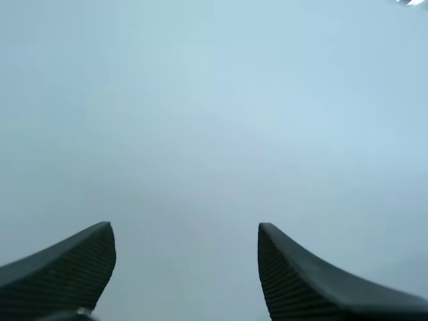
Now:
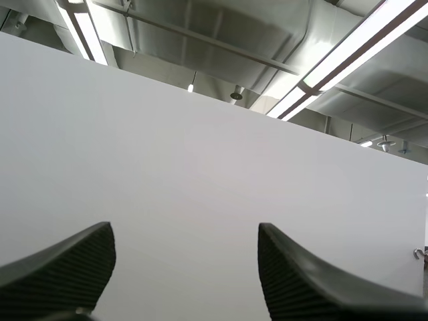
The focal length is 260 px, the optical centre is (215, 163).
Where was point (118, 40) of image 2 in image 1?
out of view
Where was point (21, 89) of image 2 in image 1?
out of view
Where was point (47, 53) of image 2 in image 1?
out of view
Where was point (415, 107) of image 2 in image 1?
out of view
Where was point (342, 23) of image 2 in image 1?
out of view
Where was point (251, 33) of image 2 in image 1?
out of view
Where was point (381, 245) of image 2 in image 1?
out of view
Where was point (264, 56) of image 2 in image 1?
out of view
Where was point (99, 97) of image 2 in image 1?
out of view
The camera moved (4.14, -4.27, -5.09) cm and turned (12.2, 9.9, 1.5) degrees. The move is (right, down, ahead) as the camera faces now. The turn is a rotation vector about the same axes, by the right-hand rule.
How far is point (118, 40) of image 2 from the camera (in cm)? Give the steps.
Match in image 1: out of view, so can't triangulate
Estimated depth ≈ 227.6 cm
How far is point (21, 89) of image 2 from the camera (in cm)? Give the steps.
Match in image 1: out of view, so can't triangulate
Estimated depth ≈ 29.7 cm
